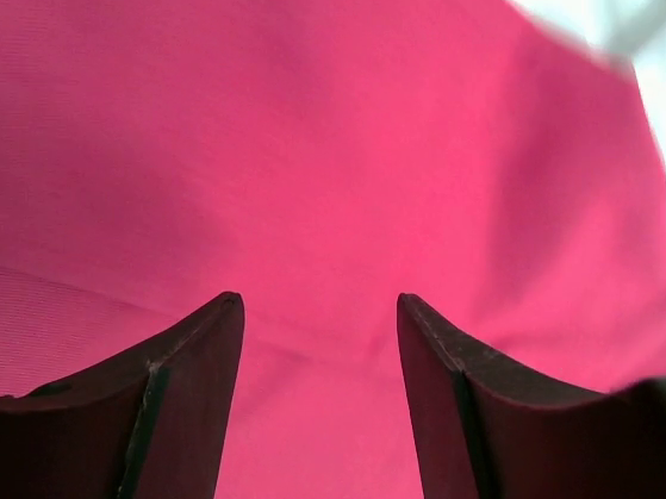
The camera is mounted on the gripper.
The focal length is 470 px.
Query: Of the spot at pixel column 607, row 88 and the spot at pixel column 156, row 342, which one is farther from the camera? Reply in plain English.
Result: Between the spot at pixel column 156, row 342 and the spot at pixel column 607, row 88, the object deeper in the scene is the spot at pixel column 607, row 88.
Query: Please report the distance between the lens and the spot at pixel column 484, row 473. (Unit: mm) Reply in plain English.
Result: From the lens, the spot at pixel column 484, row 473 is about 64 mm away.
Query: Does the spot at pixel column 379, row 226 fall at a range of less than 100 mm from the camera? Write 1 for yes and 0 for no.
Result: 0
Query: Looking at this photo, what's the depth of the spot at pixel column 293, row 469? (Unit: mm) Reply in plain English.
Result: The spot at pixel column 293, row 469 sits 261 mm from the camera.
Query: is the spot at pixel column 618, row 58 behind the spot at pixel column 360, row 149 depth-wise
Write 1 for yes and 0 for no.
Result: 1
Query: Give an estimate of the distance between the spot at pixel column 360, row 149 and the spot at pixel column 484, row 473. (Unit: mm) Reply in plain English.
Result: distance from the spot at pixel column 360, row 149 to the spot at pixel column 484, row 473 is roughly 178 mm
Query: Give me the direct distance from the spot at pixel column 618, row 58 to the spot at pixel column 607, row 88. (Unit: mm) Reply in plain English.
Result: From the spot at pixel column 618, row 58 to the spot at pixel column 607, row 88 it is 35 mm.
